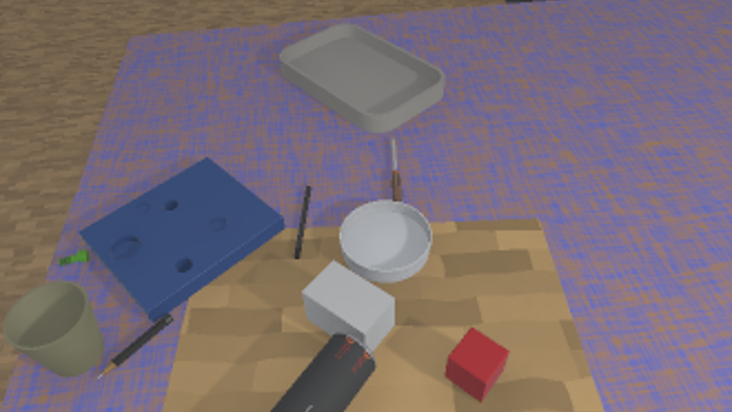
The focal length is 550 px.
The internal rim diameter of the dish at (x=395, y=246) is 4.2in.
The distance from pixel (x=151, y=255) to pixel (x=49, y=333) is 5.1in.
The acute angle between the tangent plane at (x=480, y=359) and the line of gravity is 89°.
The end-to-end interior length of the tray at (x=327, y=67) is 9.9in.
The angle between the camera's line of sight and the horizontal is 47°.
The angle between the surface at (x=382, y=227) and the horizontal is 0°.
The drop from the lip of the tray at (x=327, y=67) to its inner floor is 1.0in.
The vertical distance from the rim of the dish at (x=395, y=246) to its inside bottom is 0.7in.
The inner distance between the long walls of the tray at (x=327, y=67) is 6.3in.
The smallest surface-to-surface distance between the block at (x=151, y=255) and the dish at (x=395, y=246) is 3.0in.
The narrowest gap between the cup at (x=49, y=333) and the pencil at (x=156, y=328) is 0.6in.
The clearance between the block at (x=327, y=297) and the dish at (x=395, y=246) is 1.1in.
